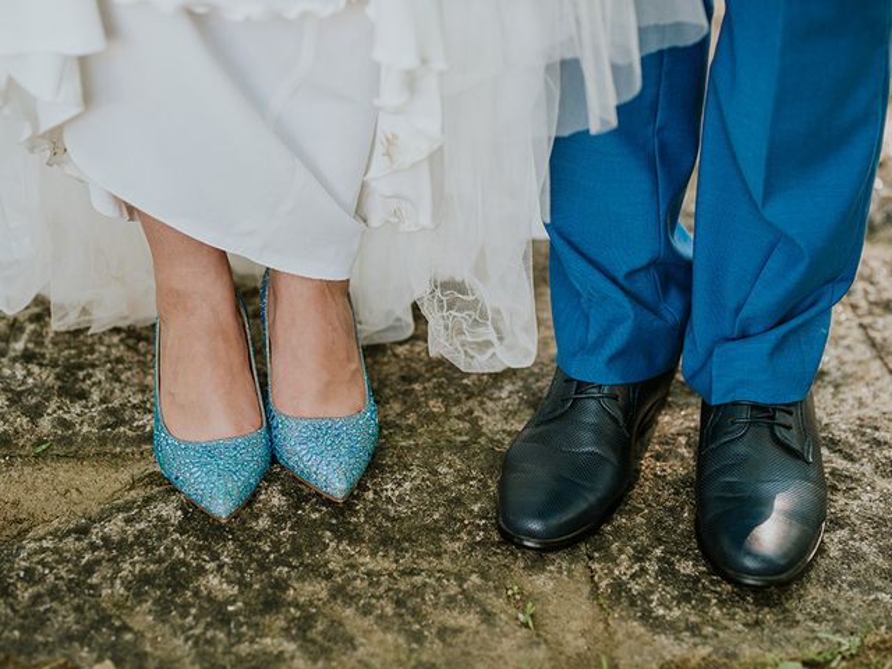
the black leather dress shoe at (760, 489) grasp width	0.1 m
the turquoise glitter high heel at (322, 438) depth from viewpoint	1.4 m
